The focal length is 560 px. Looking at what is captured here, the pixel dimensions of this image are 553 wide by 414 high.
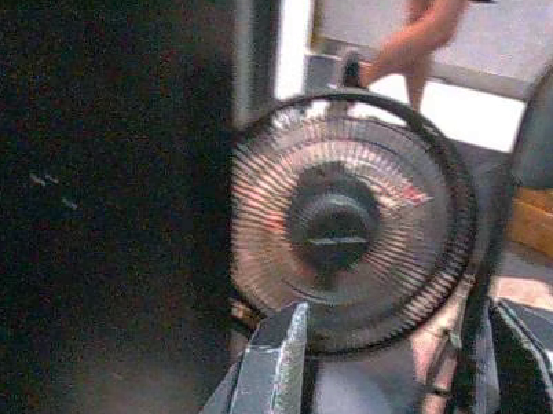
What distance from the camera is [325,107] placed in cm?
57.7

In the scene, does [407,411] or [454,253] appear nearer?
[454,253]

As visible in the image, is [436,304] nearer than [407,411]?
Yes

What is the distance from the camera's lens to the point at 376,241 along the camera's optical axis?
0.613 m

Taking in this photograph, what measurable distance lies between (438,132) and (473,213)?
10.1 cm

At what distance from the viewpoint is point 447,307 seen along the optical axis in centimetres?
63.9

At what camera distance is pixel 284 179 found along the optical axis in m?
0.598

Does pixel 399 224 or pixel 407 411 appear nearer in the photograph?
pixel 399 224

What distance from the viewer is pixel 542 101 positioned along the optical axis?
50.8cm

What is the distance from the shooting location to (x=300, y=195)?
0.601 meters

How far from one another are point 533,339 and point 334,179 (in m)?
0.515

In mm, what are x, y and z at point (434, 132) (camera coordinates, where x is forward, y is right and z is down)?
(590, 170, -79)

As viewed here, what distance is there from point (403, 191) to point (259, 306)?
209 mm

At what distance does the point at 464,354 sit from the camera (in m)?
0.547

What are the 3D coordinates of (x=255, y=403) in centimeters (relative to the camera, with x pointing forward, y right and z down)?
(7.8, -0.3, 2.8)

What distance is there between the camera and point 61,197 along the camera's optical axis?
0.830ft

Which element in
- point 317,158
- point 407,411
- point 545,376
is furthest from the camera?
point 407,411

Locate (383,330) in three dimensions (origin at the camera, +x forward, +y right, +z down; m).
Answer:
(0.650, 0.128, 0.149)

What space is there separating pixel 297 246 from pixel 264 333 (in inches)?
20.38

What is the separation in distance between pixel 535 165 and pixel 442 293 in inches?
7.81

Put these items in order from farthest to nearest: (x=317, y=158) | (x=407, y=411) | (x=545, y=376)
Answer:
(x=407, y=411) > (x=317, y=158) > (x=545, y=376)

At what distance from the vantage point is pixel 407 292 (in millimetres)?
638

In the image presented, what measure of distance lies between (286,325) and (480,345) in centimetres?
50.9
